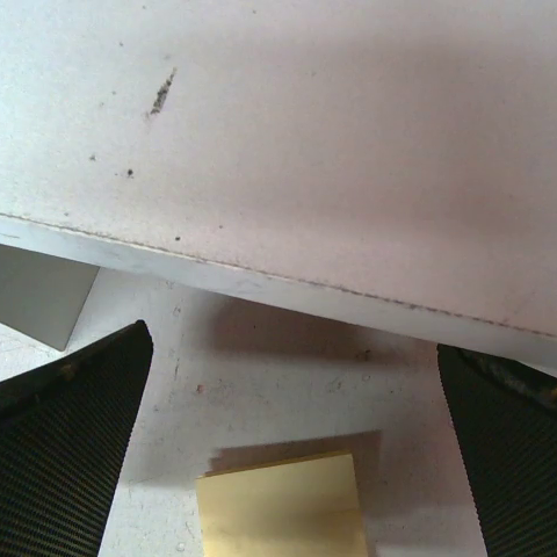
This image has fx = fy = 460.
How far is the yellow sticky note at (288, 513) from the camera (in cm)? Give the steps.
Physical size ≈ 5.1 cm
Edges: (200, 526), (358, 503)
Size in pixels = sqrt((358 - 200)^2 + (526 - 503)^2) = 160 px
Distance = focal length * physical size / size in pixels = 460 * 5.1 / 160 = 14.7 cm
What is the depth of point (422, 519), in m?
0.154
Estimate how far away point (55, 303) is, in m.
0.164
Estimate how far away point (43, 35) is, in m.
0.071
